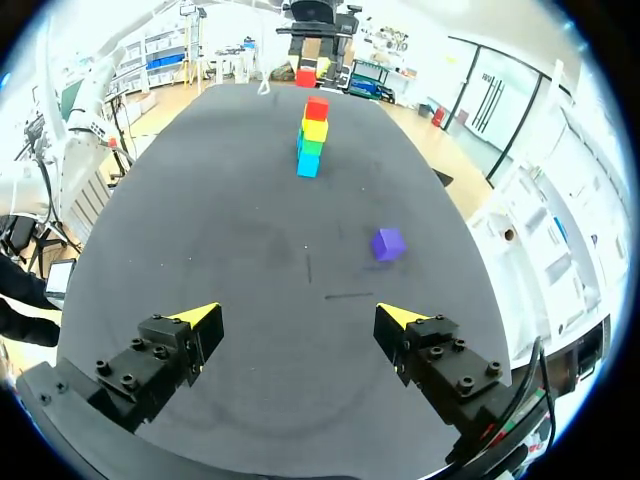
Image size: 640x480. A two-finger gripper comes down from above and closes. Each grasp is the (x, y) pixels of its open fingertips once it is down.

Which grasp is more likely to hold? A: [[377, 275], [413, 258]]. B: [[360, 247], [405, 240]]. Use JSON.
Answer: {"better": "B", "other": "slips"}

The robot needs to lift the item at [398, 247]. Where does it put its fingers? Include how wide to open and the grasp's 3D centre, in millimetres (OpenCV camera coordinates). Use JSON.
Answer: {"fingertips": [[359, 245], [411, 249]], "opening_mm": 79, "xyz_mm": [104, 18, 260]}

